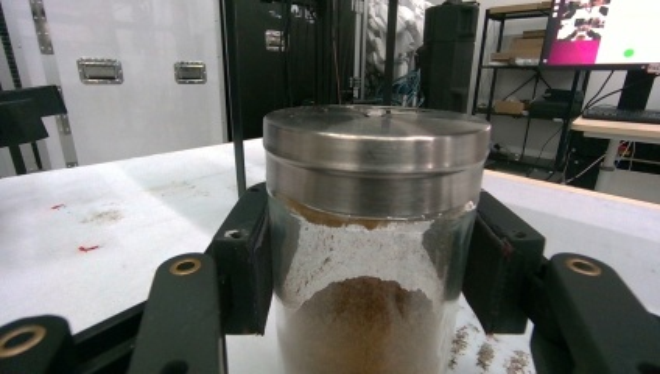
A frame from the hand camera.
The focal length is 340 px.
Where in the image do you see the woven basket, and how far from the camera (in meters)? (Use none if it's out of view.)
none

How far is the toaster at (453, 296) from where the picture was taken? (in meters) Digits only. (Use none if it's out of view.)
none

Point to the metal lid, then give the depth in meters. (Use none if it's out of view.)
(377, 141), 0.051 m

